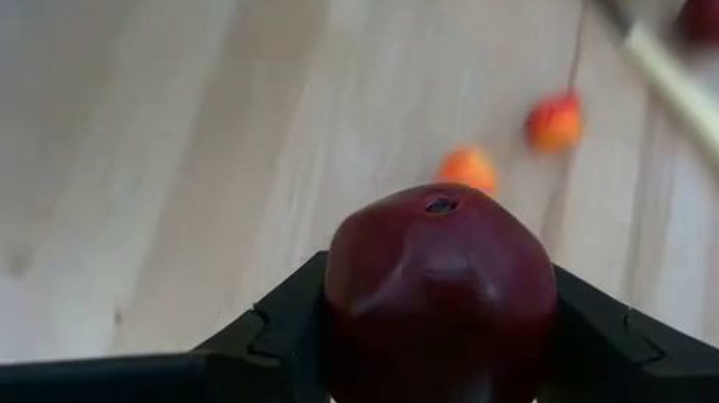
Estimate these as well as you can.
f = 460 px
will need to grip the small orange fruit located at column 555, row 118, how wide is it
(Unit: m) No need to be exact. 0.03 m
